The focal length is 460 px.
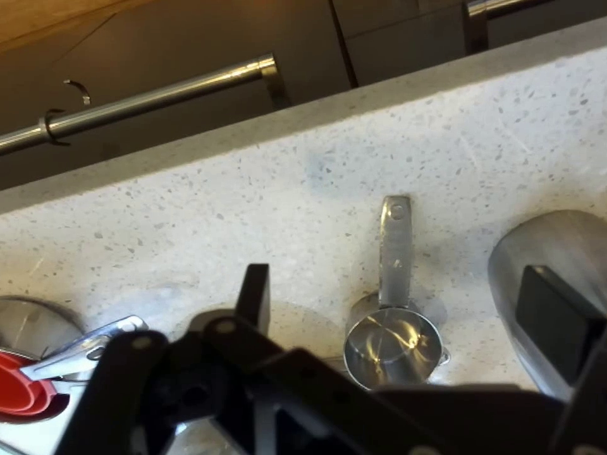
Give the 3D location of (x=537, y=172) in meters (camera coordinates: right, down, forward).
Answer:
(0.130, -0.031, 0.258)

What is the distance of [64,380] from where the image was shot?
0.290 meters

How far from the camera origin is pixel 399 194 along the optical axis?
0.872 feet

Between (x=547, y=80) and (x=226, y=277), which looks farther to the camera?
(x=226, y=277)

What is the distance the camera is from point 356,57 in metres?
0.358

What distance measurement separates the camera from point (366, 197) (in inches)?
10.53

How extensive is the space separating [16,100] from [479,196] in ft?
1.971

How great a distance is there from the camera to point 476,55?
0.249m

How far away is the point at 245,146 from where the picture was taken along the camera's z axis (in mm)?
247

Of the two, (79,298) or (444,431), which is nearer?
(444,431)

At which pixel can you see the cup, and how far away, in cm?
(11, 325), 28.9 cm

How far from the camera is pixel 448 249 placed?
29.1 centimetres

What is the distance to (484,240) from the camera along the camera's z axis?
287 millimetres

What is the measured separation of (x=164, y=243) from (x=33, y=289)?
99mm

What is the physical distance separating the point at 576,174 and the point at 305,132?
0.154 metres

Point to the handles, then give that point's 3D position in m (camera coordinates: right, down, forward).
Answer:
[64, 357], at (-0.138, 0.076, 0.269)

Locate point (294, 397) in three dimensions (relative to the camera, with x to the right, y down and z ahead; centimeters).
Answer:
(-0.2, 3.1, 8.4)

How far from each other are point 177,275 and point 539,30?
27.6 cm
